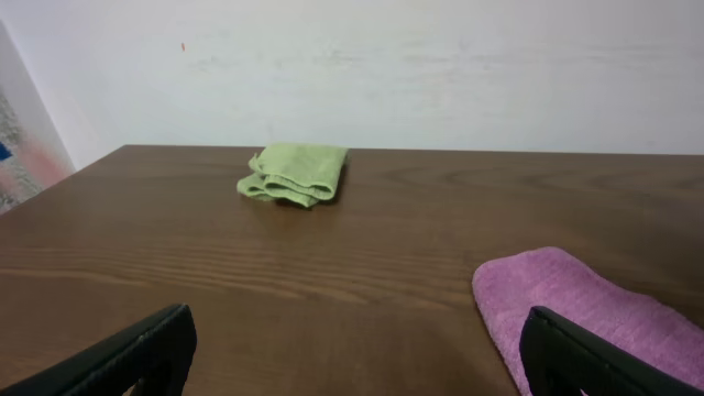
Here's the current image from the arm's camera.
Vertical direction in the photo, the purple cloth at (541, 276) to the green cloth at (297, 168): up.
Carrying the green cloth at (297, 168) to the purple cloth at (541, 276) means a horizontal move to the right in the frame.
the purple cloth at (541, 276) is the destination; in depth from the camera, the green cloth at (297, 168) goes closer
